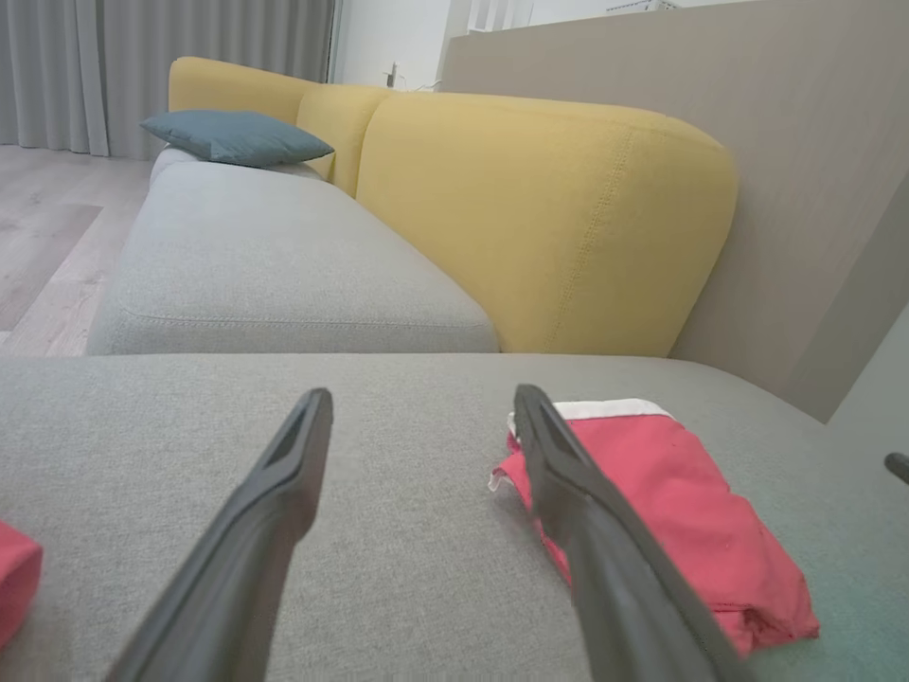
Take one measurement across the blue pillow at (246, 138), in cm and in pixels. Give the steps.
Real size ≈ 65.9 cm
Opposite edges: (141, 125), (332, 149)
Size in pixels = √((332 - 141)² + (149 - 125)²) = 193 px
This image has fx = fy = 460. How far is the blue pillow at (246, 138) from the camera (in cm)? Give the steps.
Distance from the camera = focal length · real size / size in pixels = 460 · 65.9 / 193 = 157.1 cm
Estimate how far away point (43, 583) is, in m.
0.194
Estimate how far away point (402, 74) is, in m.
2.005
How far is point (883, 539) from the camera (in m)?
0.356
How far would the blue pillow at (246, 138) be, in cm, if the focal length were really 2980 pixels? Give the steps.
Distance from the camera = focal length · real size / size in pixels = 2980 · 65.9 / 193 = 1017.5 cm
